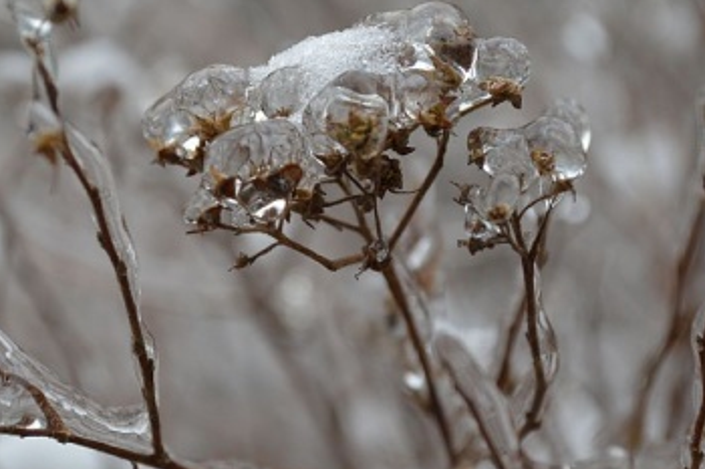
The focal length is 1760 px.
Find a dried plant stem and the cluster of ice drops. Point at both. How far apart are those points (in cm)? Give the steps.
Dried plant stem: pixel (125, 294), depth ≈ 21.6 cm
Cluster of ice drops: pixel (361, 119), depth ≈ 19.9 cm
Difference across the image ≈ 3.5 cm
Depth difference = 21.6 - 19.9 = 1.7 cm
Distance = √(difference across the image² + depth difference²) = √(3.5² + 1.7²) = 3.9 cm
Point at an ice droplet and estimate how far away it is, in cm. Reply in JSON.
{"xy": [256, 172], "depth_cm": 20.1}
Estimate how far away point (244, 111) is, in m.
0.21
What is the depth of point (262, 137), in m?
0.20
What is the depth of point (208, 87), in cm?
20.9
